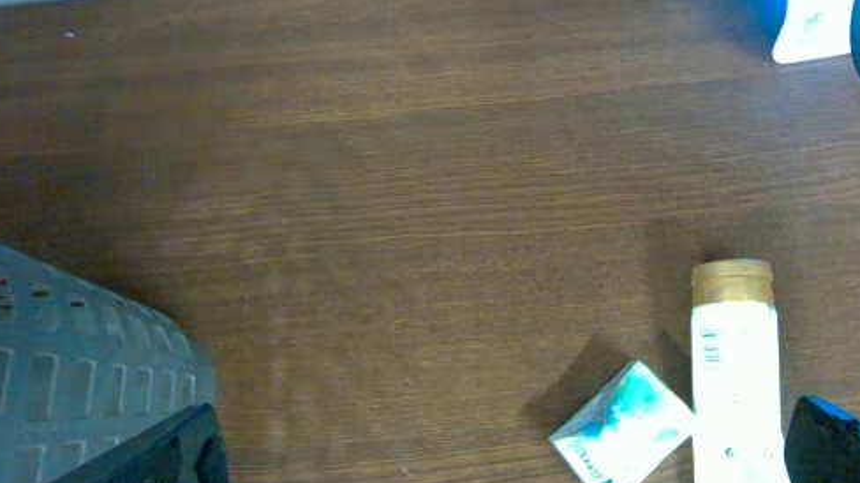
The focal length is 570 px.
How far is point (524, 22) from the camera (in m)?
0.46
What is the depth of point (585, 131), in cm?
42.7
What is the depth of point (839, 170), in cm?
40.6
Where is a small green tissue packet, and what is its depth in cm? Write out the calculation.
Location: (631, 425)
Edges: (578, 476), (668, 390)
Size in the image = sqrt((668 - 578)^2 + (476 - 390)^2) = 124 px
Actual size: about 7.3 cm
Depth = focal length * actual size / size in the image = 570 * 7.3 / 124 = 33.6 cm
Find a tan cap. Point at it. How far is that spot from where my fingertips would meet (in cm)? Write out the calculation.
Where the fingertips would meet: pixel (503, 433), depth: about 9.5 cm
Tan cap: pixel (728, 281), depth: about 35.3 cm
Ahead = object depth - fingertip depth = 35.3 - 9.5 = 25.8 cm
Right of the fingertips: about 13.6 cm
Down from the fingertips: about -0.3 cm
Distance = sqrt(ahead^2 + right^2 + down^2) = sqrt(25.8^2 + 13.6^2 + (-0.3)^2) = 29.2 cm
